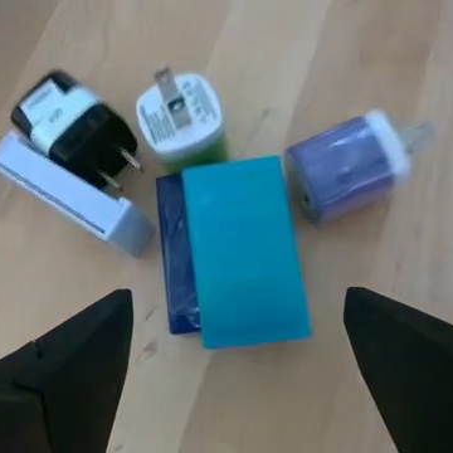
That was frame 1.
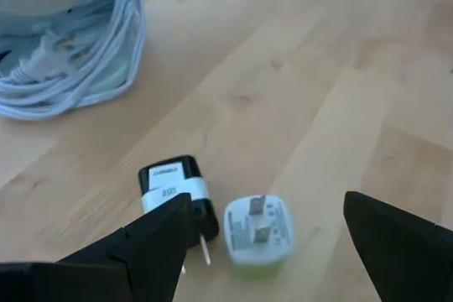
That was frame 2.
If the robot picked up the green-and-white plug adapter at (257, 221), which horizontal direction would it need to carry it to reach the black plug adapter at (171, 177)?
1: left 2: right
1

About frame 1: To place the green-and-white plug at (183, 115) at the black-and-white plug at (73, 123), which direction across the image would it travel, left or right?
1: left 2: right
1

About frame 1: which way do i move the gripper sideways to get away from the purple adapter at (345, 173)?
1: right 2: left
2

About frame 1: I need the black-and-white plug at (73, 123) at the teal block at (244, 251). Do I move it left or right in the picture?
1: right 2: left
1

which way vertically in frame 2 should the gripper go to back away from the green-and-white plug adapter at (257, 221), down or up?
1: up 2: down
1

